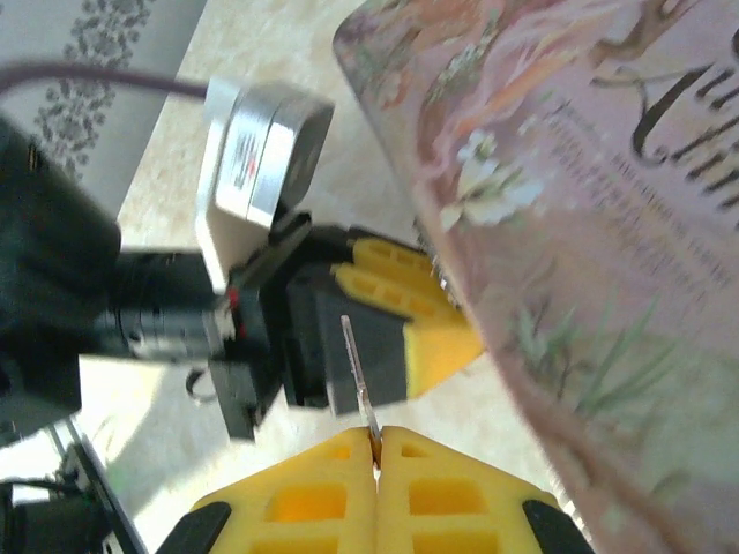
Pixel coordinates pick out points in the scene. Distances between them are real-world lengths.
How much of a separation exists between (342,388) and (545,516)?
0.13 metres

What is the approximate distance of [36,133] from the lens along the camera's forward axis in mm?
567

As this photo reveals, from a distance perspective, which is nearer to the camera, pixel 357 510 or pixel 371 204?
pixel 357 510

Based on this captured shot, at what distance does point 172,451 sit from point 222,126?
34.0 cm

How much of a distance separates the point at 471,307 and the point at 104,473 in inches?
18.36

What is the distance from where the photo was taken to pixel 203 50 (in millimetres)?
553

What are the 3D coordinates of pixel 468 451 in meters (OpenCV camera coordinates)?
(0.051, 0.088, 0.235)

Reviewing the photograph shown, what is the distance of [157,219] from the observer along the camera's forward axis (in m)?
0.52

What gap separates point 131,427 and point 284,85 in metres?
0.41

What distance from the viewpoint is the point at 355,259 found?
19.8 centimetres

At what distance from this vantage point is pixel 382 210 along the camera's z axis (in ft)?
1.02

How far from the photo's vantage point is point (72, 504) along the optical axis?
41.2cm

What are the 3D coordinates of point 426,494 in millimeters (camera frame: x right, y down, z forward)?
(9, 34, 72)

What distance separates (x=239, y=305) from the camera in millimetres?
162

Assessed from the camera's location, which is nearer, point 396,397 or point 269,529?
point 269,529

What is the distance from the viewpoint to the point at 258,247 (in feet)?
0.62

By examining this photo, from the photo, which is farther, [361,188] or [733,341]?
[361,188]

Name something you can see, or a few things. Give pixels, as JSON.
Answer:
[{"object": "key", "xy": [356, 369]}]
